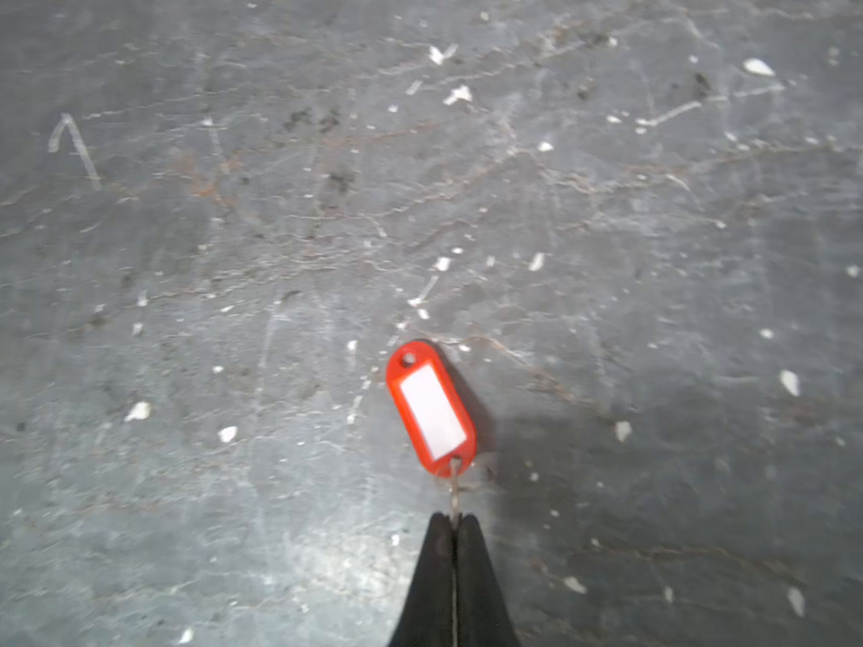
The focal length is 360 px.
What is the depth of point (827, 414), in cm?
10.8
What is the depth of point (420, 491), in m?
0.131
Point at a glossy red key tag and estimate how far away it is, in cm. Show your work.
Pixel: (431, 410)
Opposite edges: (404, 344), (452, 457)
Span in the image = sqrt((452 - 404)**2 + (457 - 344)**2) = 123 px
Physical span ~ 4.3 cm
Distance from the camera = focal length * physical span / span in the image = 360 * 4.3 / 123 = 12.6 cm
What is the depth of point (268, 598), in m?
0.137
